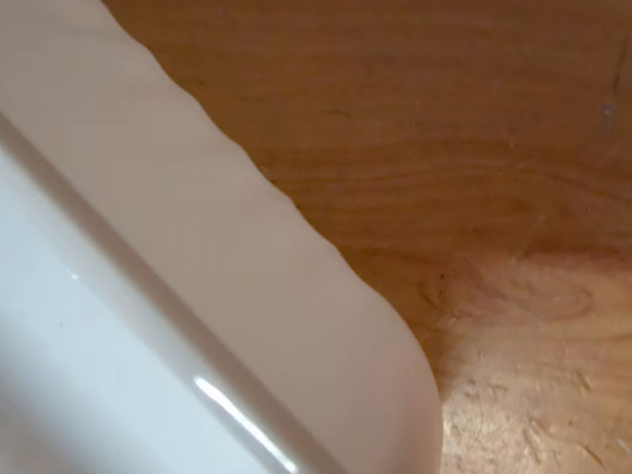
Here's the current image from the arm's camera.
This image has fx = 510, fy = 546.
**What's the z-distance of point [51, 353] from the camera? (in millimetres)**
About 174 millimetres

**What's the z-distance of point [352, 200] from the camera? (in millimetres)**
About 143 millimetres

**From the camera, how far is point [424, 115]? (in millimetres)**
About 129 millimetres

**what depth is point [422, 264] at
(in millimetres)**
About 138 millimetres

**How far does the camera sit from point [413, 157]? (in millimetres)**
About 133 millimetres

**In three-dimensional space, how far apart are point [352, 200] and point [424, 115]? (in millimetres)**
About 30 millimetres

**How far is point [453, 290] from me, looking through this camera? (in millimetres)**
About 136 millimetres

